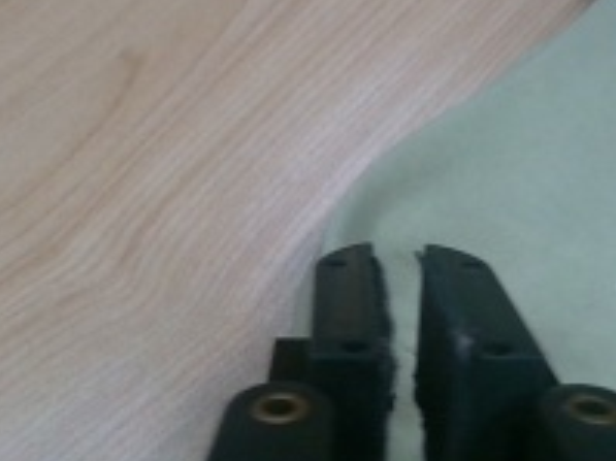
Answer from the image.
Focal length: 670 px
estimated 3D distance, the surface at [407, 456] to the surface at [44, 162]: 119 mm.
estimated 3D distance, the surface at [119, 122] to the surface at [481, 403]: 133 mm.
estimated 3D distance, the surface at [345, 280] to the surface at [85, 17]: 138 mm.
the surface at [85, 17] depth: 200 mm.
